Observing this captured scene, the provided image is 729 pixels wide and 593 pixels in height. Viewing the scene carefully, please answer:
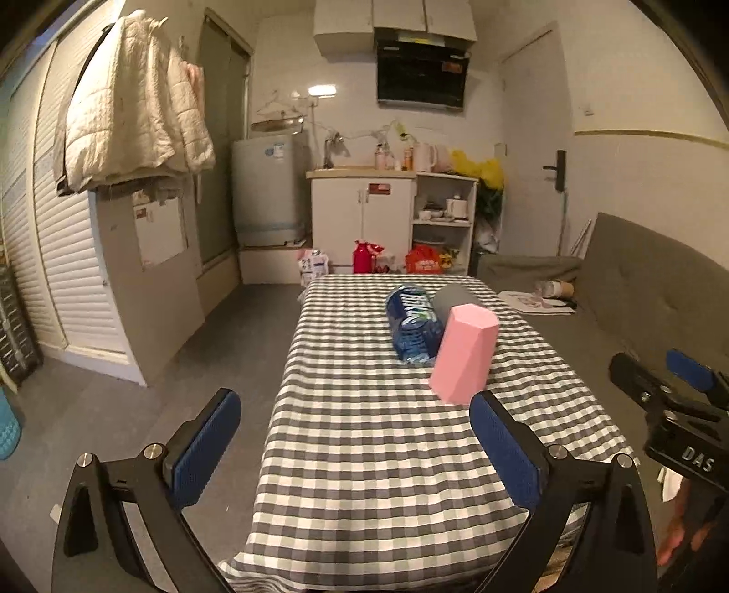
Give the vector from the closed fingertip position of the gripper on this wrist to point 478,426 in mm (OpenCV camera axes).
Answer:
(48, 10, -35)

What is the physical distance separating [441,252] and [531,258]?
1.044m

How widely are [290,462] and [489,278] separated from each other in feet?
3.604

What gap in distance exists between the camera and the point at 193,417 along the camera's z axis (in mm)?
848

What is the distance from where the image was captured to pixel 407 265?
1941mm

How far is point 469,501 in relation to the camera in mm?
173

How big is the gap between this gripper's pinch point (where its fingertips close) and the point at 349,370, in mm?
209

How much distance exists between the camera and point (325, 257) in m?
1.891

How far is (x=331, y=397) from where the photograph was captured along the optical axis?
29.3 cm

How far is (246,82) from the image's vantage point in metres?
1.670

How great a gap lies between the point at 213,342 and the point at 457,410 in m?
1.326

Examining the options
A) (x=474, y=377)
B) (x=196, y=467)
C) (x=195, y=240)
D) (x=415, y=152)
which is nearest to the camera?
(x=196, y=467)

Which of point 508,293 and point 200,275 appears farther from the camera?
point 200,275

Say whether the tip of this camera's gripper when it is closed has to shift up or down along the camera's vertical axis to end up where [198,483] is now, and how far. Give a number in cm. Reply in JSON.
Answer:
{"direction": "down", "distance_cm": 1.8}

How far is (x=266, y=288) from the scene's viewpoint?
6.331ft

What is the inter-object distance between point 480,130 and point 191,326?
2608 millimetres

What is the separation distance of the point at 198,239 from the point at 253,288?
59.4 centimetres

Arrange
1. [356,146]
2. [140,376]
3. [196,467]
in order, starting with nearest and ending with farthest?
[196,467] < [140,376] < [356,146]

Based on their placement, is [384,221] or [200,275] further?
[384,221]

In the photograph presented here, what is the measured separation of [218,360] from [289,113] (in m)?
2.021

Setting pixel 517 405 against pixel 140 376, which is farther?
pixel 140 376

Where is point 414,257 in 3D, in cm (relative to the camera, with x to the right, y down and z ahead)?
(41.0, -38.0, 186.8)

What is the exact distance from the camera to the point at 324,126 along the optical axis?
6.346 ft

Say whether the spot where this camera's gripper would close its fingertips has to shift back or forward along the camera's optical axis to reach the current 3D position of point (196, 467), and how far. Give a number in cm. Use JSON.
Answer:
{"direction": "back", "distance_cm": 6.5}

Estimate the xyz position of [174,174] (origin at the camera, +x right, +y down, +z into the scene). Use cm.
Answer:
(-70.2, -53.7, 83.2)

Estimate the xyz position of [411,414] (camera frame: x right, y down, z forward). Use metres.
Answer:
(0.058, 0.104, 0.270)

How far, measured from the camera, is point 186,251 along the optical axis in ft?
4.183
